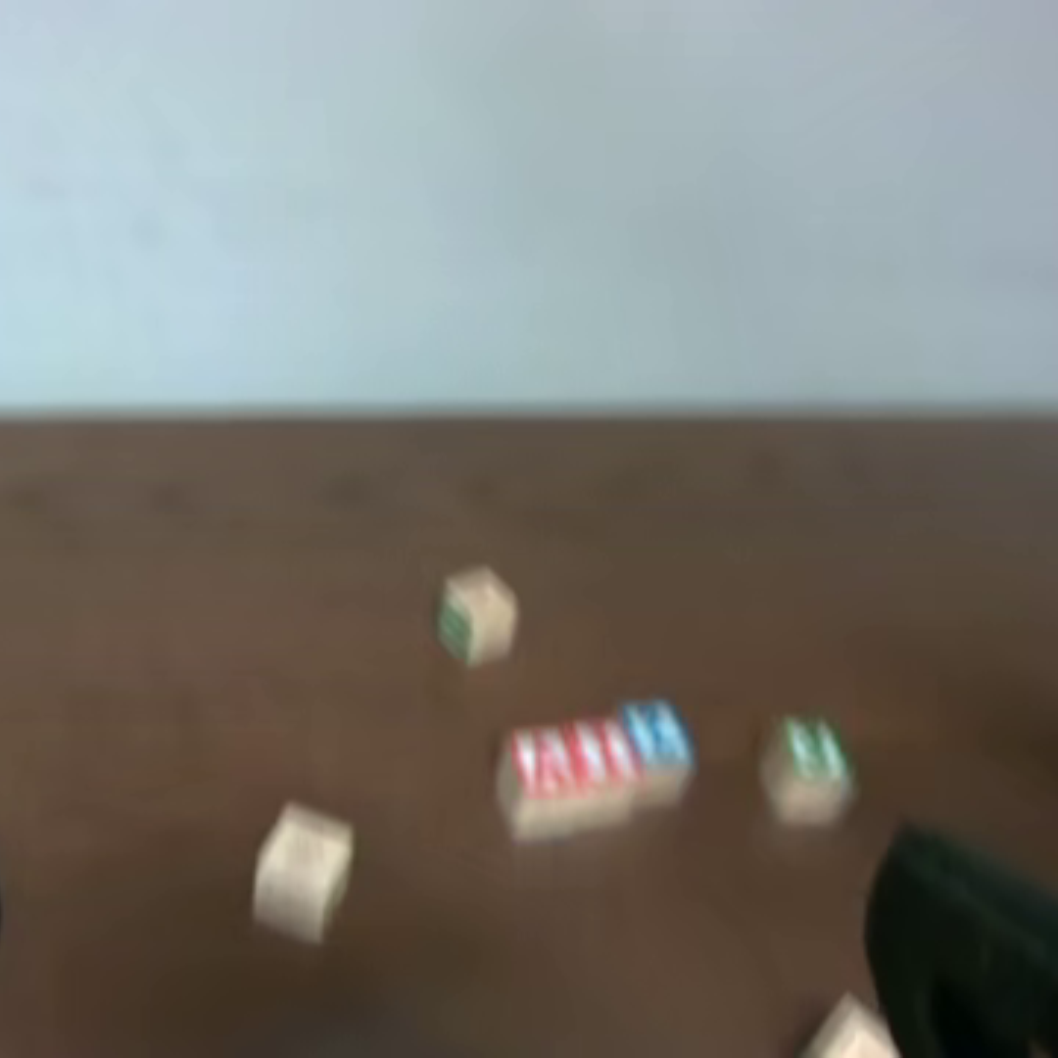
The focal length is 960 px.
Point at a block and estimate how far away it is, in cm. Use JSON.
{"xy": [304, 871], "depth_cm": 37.3}
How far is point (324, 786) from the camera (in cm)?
44.1
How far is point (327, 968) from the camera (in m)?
0.37
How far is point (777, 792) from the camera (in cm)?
46.7
